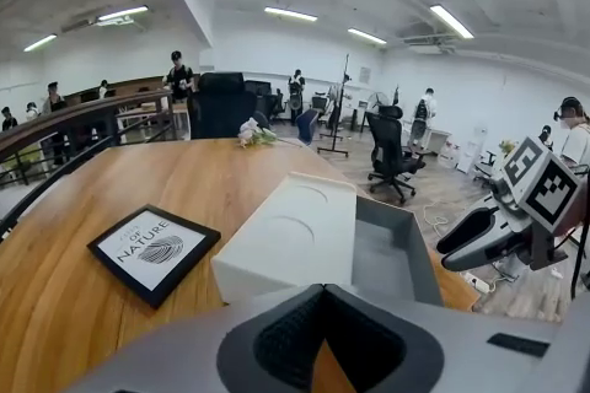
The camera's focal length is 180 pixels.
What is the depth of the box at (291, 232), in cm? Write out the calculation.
Real size ~ 16.9 cm
Edge pixels: (227, 242), (354, 223)
Apparent size = sqrt((354 - 227)**2 + (242 - 223)**2) = 128 px
Distance = focal length * real size / apparent size = 180 * 16.9 / 128 = 23.8 cm
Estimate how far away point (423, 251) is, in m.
0.266
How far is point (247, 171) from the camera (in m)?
0.546
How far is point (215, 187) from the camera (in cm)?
43.7
